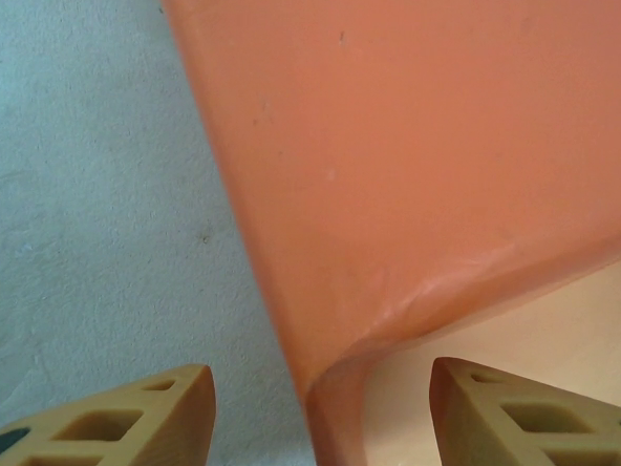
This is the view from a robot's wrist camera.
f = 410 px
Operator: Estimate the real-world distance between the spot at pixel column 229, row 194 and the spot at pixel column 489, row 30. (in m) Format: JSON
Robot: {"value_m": 0.112}
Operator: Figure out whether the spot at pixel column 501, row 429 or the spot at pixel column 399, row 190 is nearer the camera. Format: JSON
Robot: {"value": "spot at pixel column 501, row 429"}
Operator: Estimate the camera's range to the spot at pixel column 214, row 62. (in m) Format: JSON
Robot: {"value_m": 0.141}
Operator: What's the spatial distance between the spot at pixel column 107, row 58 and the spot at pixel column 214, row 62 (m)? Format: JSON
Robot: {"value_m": 0.037}
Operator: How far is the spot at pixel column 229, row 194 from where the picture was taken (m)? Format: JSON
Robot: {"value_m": 0.136}
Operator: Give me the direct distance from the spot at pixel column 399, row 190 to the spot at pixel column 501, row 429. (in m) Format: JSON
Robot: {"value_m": 0.089}
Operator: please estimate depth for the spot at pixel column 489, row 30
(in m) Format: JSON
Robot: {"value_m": 0.148}
